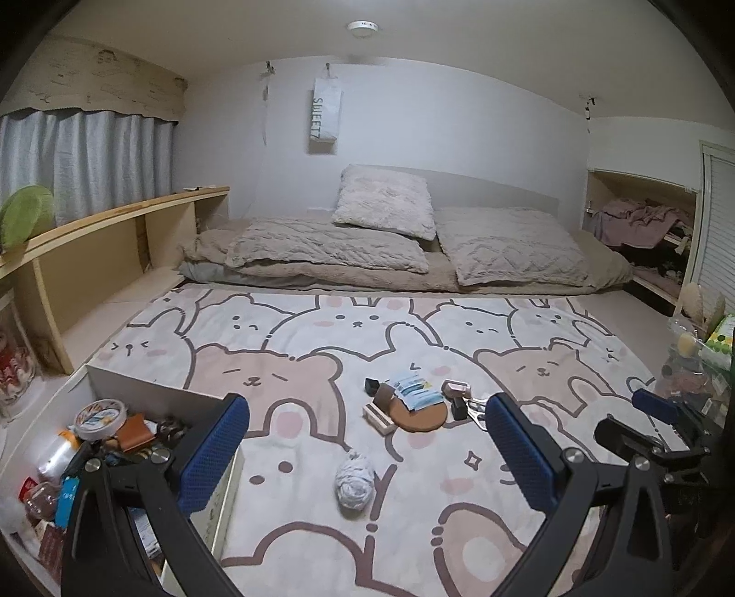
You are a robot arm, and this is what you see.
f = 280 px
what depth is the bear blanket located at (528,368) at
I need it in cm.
Its depth is about 54.4cm.
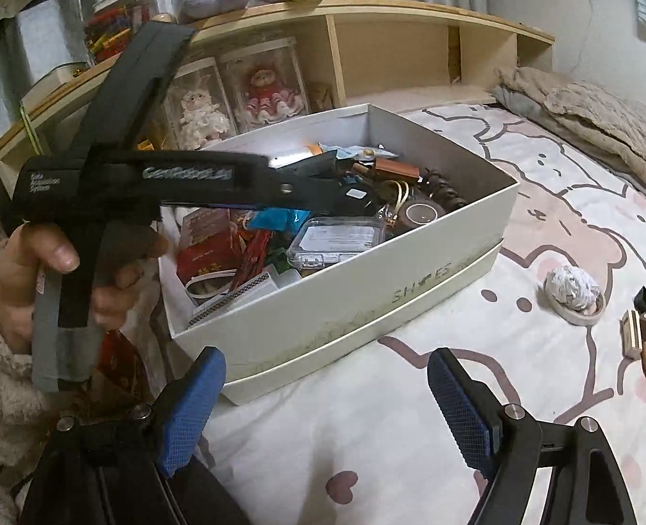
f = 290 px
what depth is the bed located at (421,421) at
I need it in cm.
Its depth is about 19.6cm.
